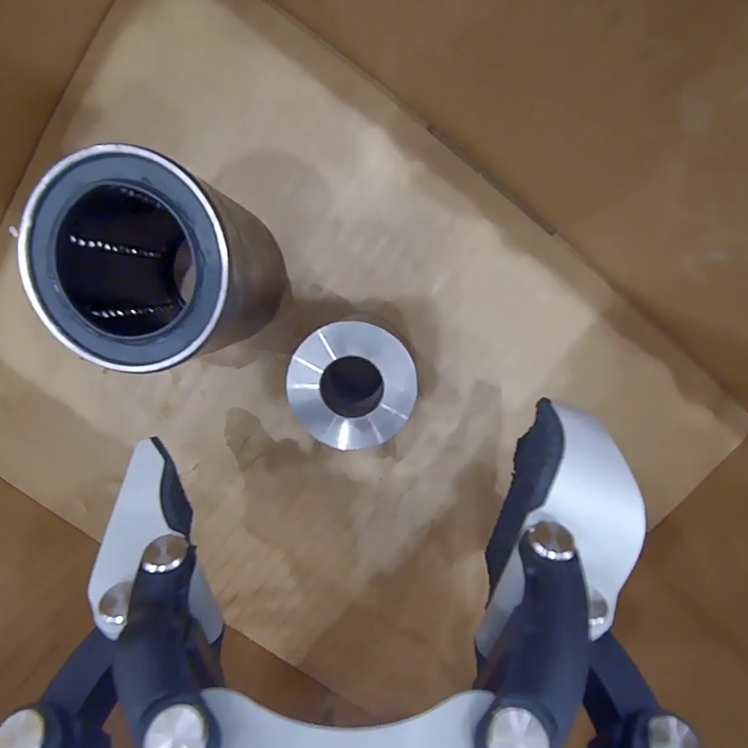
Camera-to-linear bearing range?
5.2 inches
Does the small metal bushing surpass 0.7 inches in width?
Yes
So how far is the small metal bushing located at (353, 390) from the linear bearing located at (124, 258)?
3.0 inches
